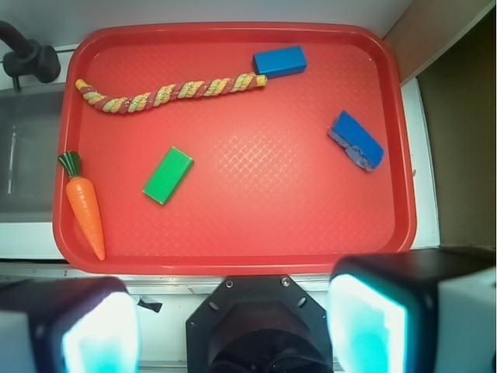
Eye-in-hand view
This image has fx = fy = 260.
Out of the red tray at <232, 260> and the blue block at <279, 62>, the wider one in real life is the red tray.
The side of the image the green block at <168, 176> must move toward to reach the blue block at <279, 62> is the right.
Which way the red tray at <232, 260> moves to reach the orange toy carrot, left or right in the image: left.
